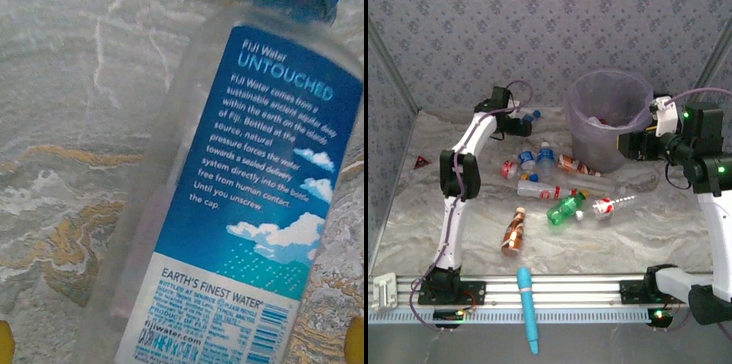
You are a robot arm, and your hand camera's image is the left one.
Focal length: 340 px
finger-to-bottle at (238, 218) gap: 38 millimeters
